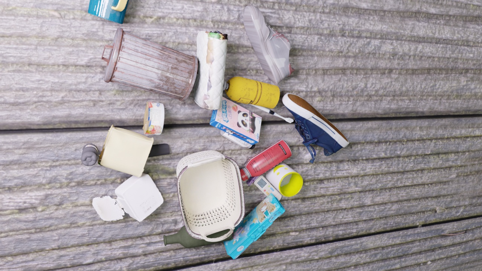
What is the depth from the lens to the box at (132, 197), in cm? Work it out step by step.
Opposite edges: (101, 219), (157, 187)
Real span across the line of sight ~ 17.6 cm
Span in the image = sqrt((157 - 101)**2 + (219 - 187)**2) = 64 px
Focal length ~ 350 px
Depth = focal length * real span / span in the image = 350 * 17.6 / 64 = 96.3 cm
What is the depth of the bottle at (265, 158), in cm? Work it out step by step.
Opposite edges: (241, 175), (289, 146)
Real span across the line of sight ~ 17.6 cm
Span in the image = sqrt((289 - 241)**2 + (175 - 146)**2) = 56 px
Depth = focal length * real span / span in the image = 350 * 17.6 / 56 = 110.0 cm
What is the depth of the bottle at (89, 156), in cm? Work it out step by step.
Opposite edges: (90, 143), (90, 166)
Real span across the line of sight ~ 5.7 cm
Span in the image = 166 - 143 = 23 px
Depth = focal length * real span / span in the image = 350 * 5.7 / 23 = 86.7 cm
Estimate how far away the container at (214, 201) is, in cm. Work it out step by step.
Opposite edges: (211, 150), (211, 242)
Real span across the line of sight ~ 26.5 cm
Span in the image = 242 - 150 = 92 px
Depth = focal length * real span / span in the image = 350 * 26.5 / 92 = 100.8 cm
